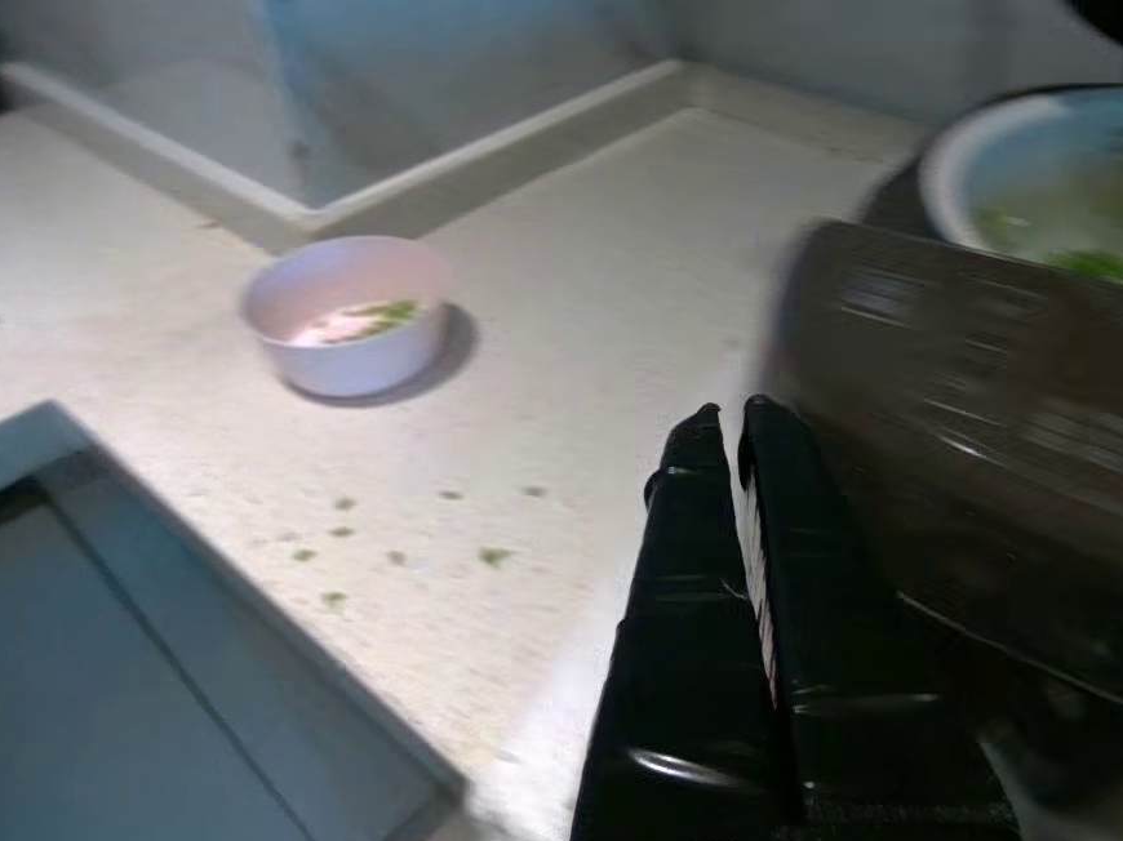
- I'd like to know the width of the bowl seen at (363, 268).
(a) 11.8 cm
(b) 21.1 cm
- (a) 11.8 cm
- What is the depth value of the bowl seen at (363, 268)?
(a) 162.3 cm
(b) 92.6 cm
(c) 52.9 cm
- (c) 52.9 cm
